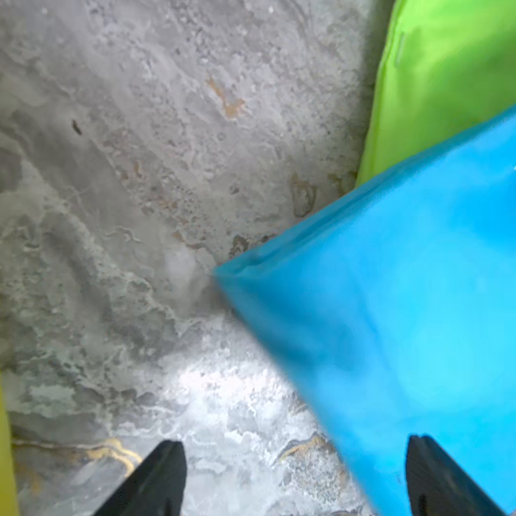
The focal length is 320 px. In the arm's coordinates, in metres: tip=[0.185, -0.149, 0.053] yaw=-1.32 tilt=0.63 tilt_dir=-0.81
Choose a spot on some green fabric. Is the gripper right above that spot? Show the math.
Green fabric: at (492, 32)
Going straight down, the gripper lands at: (242, 381)
Error right in the picture ≈ 0.105 m
Error up in the picture ≈ 0.132 m
Picture right, in the arm's axes = (cos(yaw), sin(yaw)) = (cos(-1.32), sin(-1.32)) = (0.248, -0.969)
Picture up, in the arm's axes = (-sin(yaw), cos(yaw)) = (0.969, 0.248)
Move = error right × picture right + error up × picture up = 0.105 × (0.248, -0.969) + 0.132 × (0.969, 0.248) = (0.154, -0.069) m
Target = tip + move = (0.185, -0.149) + (0.154, -0.069) = (0.339, -0.218) m
Distance to move = √(0.154² + (-0.069)²) = 0.169 m
Lined up (within 0.02 m)? 0.169 ≥ 0.02, so no
